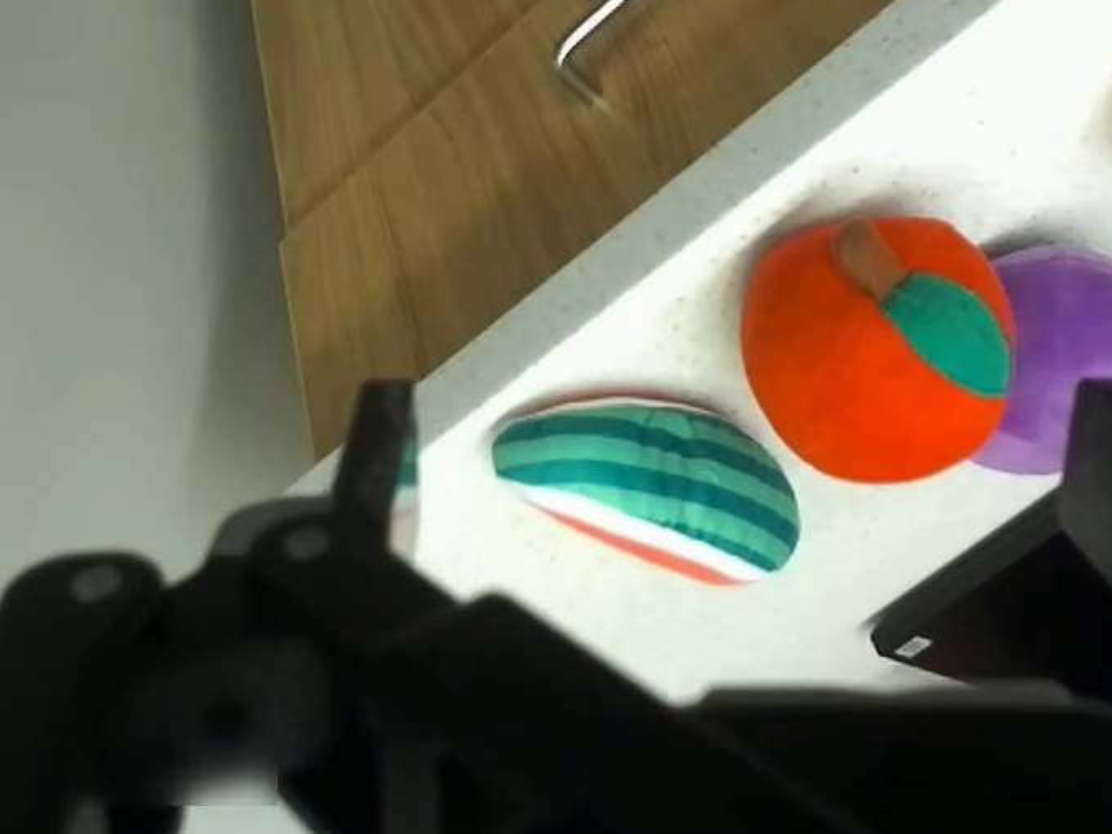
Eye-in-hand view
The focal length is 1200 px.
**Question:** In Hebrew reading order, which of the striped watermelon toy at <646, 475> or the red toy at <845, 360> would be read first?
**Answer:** the red toy

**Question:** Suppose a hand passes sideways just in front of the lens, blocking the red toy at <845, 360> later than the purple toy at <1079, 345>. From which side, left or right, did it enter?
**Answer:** right

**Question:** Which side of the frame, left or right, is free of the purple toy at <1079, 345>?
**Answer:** left

